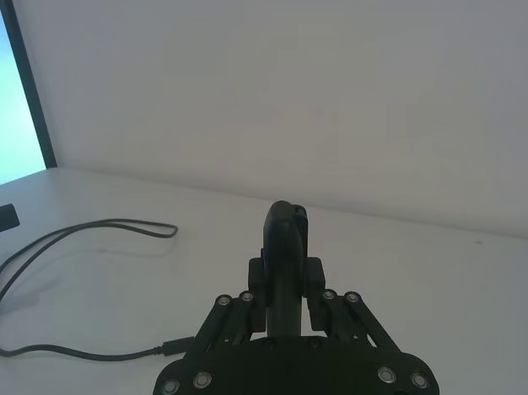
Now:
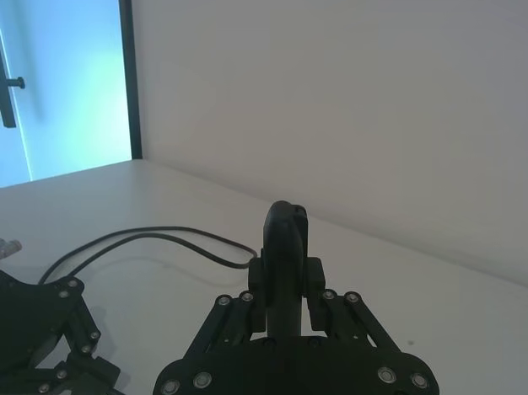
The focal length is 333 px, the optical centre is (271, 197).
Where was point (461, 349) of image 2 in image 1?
[330, 265]
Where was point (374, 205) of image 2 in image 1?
[270, 176]
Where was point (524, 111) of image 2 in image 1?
[355, 92]
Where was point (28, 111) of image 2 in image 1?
out of view
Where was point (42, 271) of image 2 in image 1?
out of view
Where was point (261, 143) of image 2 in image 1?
[169, 138]
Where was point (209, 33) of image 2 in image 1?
[104, 43]
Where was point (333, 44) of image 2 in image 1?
[214, 49]
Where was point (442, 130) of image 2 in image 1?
[306, 111]
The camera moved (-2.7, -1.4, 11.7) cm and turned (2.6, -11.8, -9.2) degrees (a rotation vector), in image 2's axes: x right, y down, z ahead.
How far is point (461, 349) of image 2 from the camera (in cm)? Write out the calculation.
In image 1: (330, 265)
Lens distortion: small
Corrected for the turn = (330, 265) rotated by (-2.6, 11.8, 9.2) degrees = (391, 300)
Parallax in x = 391 - 461 = -70 px
Pixels from centre = 391 - 271 = 120 px
Depth = (focal length · move right - pixels from centre · move ahead) / parallax = (333 · (-2.7) - 120 · 11.7) / (-70) = (-899.1 - 1404) / (-70) = -2303.1 / (-70) = 32.9 cm
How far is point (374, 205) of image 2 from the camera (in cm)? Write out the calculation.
In image 1: (270, 176)
Lens distortion: small
Corrected for the turn = (270, 176) rotated by (-2.6, 11.8, 9.2) degrees = (341, 197)
Parallax in x = 341 - 374 = -33 px
Pixels from centre = 341 - 271 = 70 px
Depth = (focal length · move right - pixels from centre · move ahead) / parallax = (333 · (-2.7) - 70 · 11.7) / (-33) = (-899.1 - 819) / (-33) = -1718.1 / (-33) = 52.1 cm
